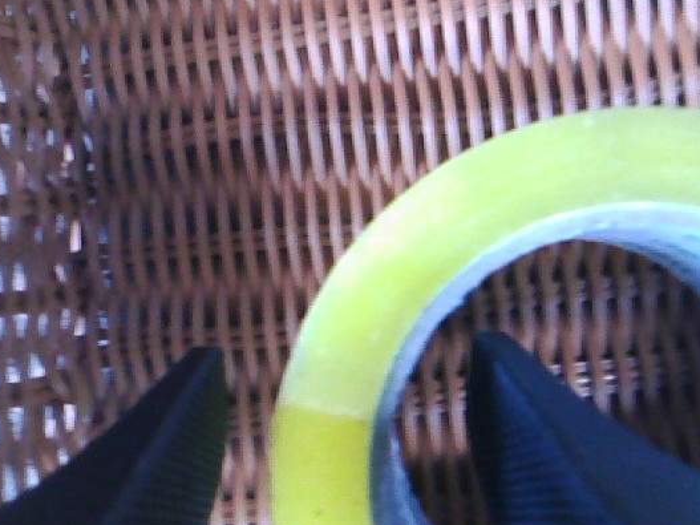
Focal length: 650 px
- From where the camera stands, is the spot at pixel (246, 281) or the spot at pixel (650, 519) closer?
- The spot at pixel (650, 519)
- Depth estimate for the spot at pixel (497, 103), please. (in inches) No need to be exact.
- 6 in
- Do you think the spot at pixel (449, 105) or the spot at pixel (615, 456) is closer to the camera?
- The spot at pixel (615, 456)
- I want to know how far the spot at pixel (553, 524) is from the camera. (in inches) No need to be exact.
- 3 in
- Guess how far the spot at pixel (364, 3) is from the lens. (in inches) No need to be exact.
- 6 in
